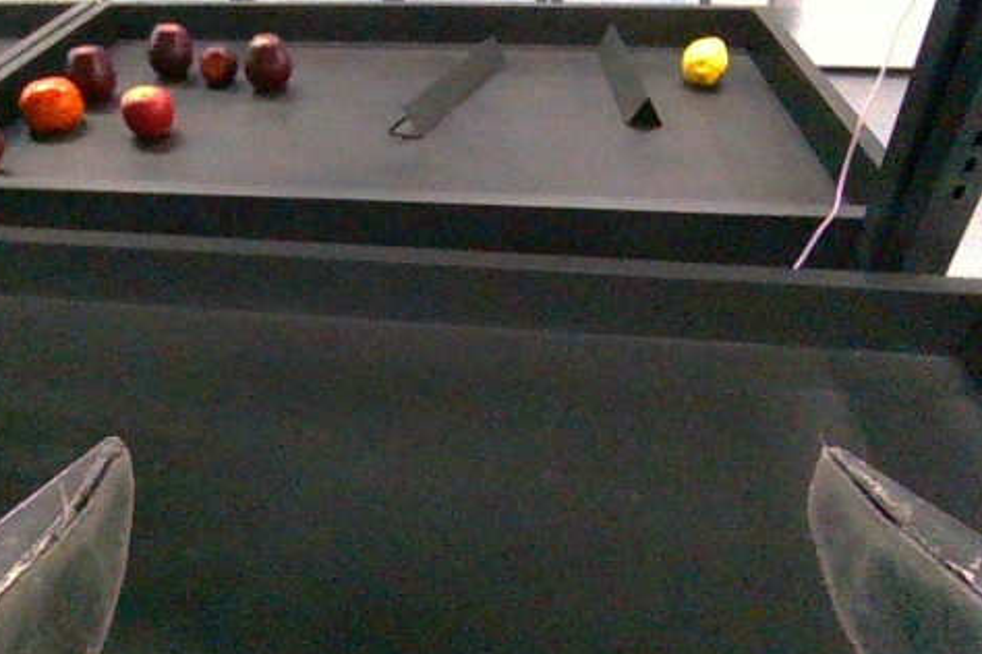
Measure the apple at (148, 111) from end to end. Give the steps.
True span ≈ 7.9 cm
Edge pixels: (148, 85), (148, 139)
Span in pixels = 139 - 85 = 54 px
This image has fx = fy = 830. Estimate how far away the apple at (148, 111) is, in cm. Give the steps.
Distance = focal length · true span / span in pixels = 830 · 7.9 / 54 = 121.4 cm
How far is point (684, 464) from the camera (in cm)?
65.3
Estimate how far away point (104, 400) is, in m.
0.726
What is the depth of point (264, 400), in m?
0.722
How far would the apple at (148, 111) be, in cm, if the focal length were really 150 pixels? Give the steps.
Distance = focal length · true span / span in pixels = 150 · 7.9 / 54 = 21.9 cm
